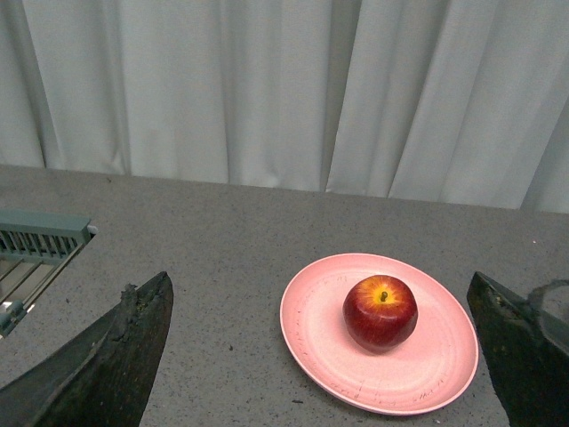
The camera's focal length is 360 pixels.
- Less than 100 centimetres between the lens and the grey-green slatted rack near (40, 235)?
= Yes
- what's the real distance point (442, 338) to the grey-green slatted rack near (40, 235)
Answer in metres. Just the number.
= 0.646
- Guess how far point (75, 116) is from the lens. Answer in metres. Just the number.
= 0.690
